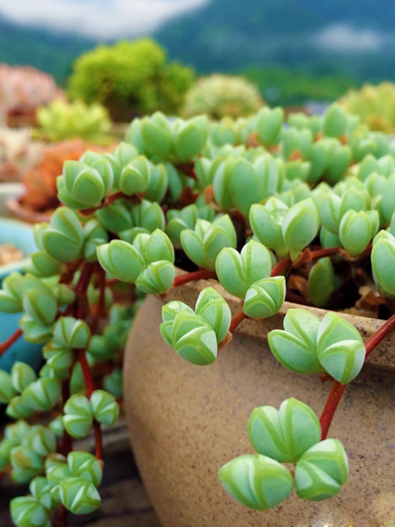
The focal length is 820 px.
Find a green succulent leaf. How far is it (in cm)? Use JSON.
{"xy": [256, 481], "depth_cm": 17.5}
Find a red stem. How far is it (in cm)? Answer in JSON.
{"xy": [88, 394], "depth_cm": 23.1}
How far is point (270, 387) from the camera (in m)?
0.213
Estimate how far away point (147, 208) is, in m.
0.228
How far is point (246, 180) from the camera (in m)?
0.223
